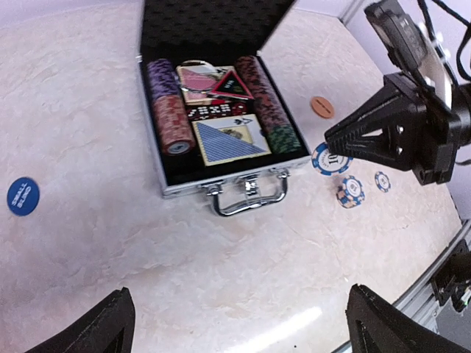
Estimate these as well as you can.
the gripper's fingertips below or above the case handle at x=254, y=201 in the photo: below
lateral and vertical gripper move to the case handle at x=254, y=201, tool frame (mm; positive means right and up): [21, -80]
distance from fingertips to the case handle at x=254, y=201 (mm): 224
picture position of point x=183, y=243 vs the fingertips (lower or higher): higher
